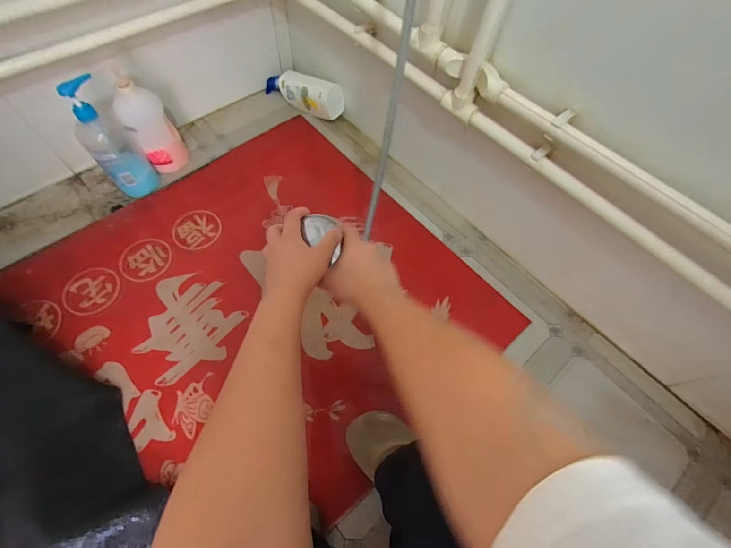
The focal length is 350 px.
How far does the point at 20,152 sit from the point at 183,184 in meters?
0.32

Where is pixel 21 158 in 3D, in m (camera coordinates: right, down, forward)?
(-0.758, -0.256, 0.780)

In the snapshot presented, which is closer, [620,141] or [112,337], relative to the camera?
[620,141]

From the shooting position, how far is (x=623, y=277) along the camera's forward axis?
653 mm

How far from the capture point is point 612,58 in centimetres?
48.5

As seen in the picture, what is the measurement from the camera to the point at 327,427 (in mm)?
628

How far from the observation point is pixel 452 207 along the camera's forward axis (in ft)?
2.91

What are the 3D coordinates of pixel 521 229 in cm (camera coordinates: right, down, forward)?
(35.6, -10.0, 80.4)

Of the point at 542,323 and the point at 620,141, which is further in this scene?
the point at 542,323

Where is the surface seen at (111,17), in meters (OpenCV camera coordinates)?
(-0.548, -0.554, 0.764)

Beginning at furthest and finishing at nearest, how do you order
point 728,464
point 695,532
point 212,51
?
point 212,51 → point 728,464 → point 695,532

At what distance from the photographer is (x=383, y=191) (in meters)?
0.89

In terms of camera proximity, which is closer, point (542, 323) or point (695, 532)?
point (695, 532)

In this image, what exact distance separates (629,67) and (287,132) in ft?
2.52

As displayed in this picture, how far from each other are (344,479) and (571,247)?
0.62 metres

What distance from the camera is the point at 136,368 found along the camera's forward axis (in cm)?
66.5

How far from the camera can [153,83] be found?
86.1 cm

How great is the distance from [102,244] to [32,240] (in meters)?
0.16

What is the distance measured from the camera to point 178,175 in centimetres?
90.7

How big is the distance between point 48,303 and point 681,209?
1087 mm

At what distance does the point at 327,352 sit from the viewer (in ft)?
2.28

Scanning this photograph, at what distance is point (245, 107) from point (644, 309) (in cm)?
108.8

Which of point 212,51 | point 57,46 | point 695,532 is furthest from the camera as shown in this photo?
point 212,51
